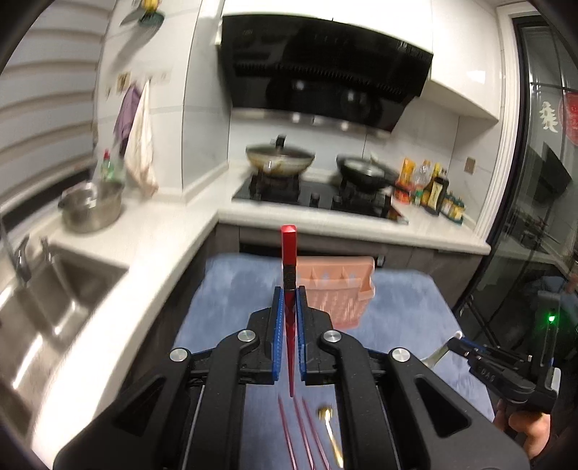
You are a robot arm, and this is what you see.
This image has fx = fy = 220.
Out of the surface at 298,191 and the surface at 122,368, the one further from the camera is the surface at 298,191.
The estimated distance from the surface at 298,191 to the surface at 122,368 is 941mm.
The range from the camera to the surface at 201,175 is 888mm.
